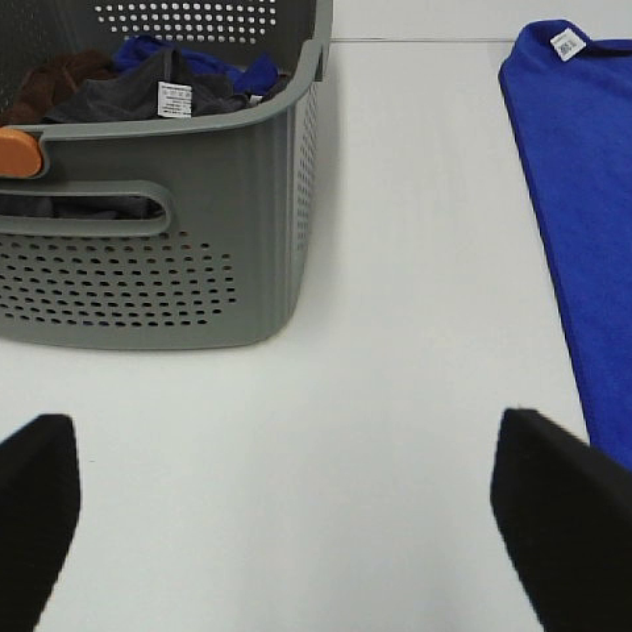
**Teleop check — nudging the hand 9 inches forward, would it still be short of the grey cloth at pixel x=127, y=98?**
Yep.

**Could you tell me how far to the left or right the grey cloth at pixel x=127, y=98 is from the fingers in inches?**
4.6 left

**Relative to the gripper, how far over to the left or right is the grey perforated basket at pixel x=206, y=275 in inches?**
1.6 left

